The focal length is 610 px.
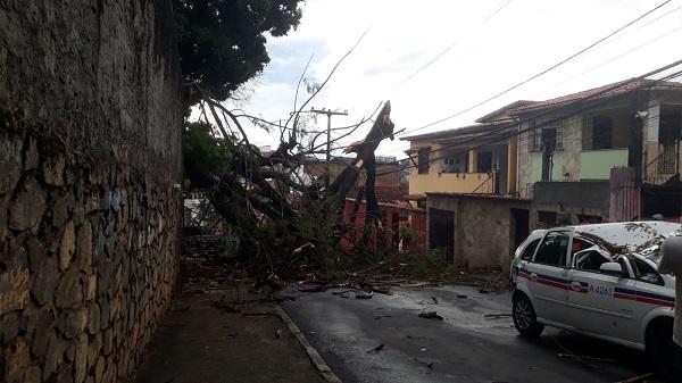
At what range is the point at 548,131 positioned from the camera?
2456cm

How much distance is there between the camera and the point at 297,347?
8.22 metres

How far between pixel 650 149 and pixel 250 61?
1420 cm

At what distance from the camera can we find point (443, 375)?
7.50 meters

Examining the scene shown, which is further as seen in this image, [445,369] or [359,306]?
[359,306]

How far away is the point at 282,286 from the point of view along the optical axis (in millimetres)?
14484

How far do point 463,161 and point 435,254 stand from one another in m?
16.4

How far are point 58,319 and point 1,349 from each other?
31.6 inches

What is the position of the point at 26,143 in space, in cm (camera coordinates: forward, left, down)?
(256, 132, -20)

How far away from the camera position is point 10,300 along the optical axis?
7.97 ft

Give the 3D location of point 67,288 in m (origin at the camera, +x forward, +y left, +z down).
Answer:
(3.30, 1.49, 0.52)

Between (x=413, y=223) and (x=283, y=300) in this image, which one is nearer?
(x=283, y=300)

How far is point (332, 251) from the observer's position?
1686cm

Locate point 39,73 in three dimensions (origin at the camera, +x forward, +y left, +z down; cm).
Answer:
(277, 137, -54)

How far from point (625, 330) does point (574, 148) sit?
1781 centimetres

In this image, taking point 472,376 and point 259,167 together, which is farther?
point 259,167

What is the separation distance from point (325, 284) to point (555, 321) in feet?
25.0

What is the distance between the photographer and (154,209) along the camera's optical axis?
7.75 meters

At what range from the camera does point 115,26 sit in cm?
455

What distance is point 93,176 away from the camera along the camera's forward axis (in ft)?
12.8

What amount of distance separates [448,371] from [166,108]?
5.38 metres

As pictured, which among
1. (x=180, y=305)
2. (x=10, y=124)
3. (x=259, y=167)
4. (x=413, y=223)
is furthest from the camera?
(x=413, y=223)

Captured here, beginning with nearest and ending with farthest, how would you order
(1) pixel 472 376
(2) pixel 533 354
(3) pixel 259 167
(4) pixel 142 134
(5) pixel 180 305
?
1. (4) pixel 142 134
2. (1) pixel 472 376
3. (2) pixel 533 354
4. (5) pixel 180 305
5. (3) pixel 259 167
